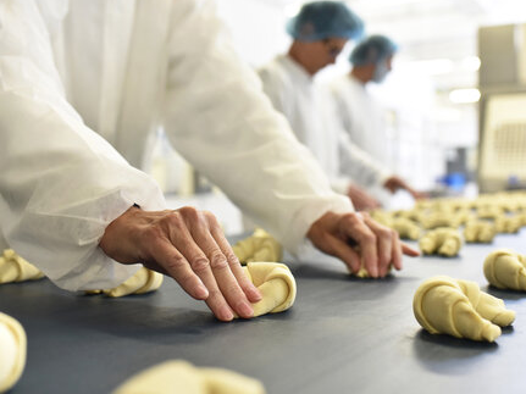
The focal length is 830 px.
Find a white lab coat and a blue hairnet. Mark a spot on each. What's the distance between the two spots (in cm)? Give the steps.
White lab coat: at (317, 125), depth ≈ 299.0 cm
Blue hairnet: at (325, 22), depth ≈ 274.2 cm
Difference in the image plane ≈ 31.8 cm
Depth difference = 299.0 − 274.2 = 24.8 cm
Straight-line distance = √(difference in the image plane² + depth difference²) = √(31.8² + 24.8²) = 40.3 cm
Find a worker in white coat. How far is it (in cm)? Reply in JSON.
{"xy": [317, 101], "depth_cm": 306.4}
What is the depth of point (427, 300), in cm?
114.7
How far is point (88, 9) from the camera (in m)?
1.609
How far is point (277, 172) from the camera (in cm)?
156.9
